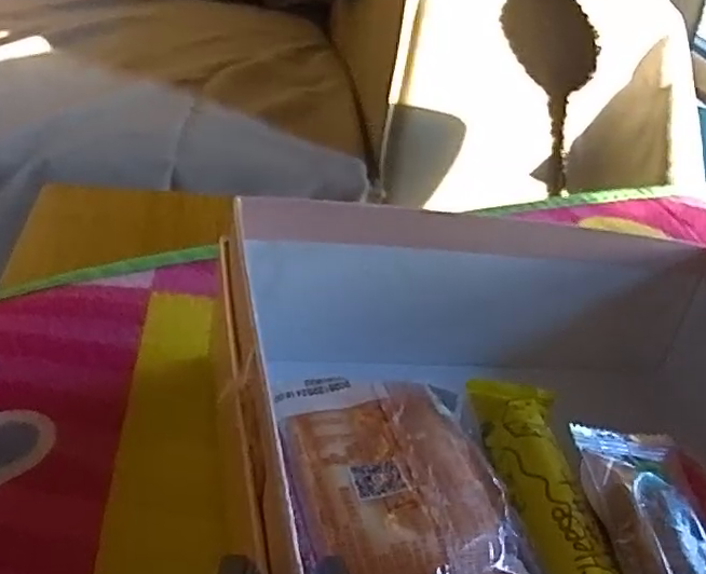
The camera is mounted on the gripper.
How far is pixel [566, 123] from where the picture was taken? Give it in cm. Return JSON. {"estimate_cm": 70.0}
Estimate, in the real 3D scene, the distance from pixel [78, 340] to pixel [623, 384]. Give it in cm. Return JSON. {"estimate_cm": 21.6}
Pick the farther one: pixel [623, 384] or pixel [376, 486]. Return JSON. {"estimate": "pixel [623, 384]"}
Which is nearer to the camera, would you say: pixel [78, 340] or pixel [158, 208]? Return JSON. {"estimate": "pixel [78, 340]"}
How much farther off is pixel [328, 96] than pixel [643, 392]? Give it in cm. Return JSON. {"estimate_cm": 50.0}
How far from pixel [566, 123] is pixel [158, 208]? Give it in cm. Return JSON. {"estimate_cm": 42.6}
